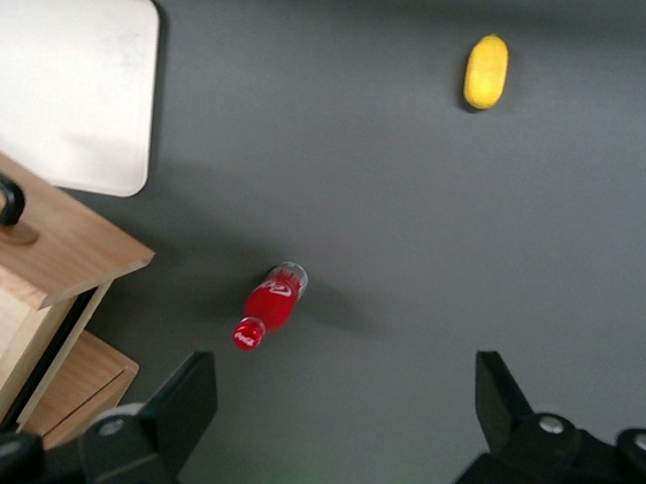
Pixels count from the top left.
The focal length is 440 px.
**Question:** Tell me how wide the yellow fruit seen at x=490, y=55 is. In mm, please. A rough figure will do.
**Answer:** 48 mm

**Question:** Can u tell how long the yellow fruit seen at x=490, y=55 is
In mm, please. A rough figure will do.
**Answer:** 90 mm

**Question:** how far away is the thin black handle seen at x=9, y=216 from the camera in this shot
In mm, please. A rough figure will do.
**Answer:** 347 mm

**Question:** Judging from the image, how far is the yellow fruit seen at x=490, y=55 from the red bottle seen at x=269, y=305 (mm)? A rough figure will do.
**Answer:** 390 mm

